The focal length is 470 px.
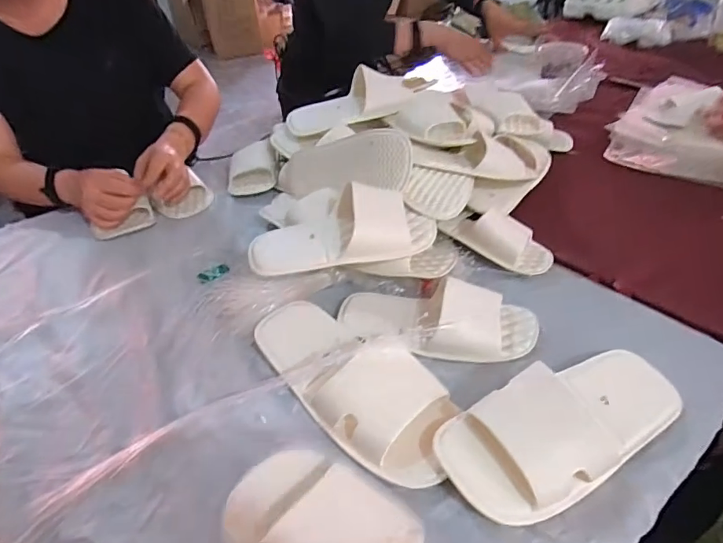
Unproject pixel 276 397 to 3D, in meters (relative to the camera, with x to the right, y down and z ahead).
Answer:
(-0.092, 0.136, 0.511)

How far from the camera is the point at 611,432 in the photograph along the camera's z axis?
1.497 feet

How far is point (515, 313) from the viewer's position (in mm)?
587

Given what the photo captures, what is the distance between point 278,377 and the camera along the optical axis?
527mm

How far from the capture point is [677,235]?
791 mm

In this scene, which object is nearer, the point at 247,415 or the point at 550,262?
the point at 247,415

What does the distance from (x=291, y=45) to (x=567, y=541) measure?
4.457ft

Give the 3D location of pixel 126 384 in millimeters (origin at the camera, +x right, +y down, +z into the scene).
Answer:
(-270, 129, 541)

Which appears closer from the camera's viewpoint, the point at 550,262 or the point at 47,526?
the point at 47,526

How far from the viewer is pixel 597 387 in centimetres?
49.3

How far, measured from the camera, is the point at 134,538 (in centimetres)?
41.7

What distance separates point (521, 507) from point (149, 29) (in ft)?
3.525

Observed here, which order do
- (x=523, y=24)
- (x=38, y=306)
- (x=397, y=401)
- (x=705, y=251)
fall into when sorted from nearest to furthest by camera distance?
(x=397, y=401), (x=38, y=306), (x=705, y=251), (x=523, y=24)

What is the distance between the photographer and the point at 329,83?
1.352 m

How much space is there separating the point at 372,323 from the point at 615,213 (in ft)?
1.870

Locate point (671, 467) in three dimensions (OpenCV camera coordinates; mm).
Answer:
(294, 186, 448)

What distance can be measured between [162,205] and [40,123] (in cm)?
32.7

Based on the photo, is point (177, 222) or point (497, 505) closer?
point (497, 505)

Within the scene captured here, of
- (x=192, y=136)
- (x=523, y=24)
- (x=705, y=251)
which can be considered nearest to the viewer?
(x=705, y=251)

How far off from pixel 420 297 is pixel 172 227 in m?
0.446

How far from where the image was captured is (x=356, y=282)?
0.654 meters

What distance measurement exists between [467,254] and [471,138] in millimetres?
233

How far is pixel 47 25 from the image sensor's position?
2.848 feet
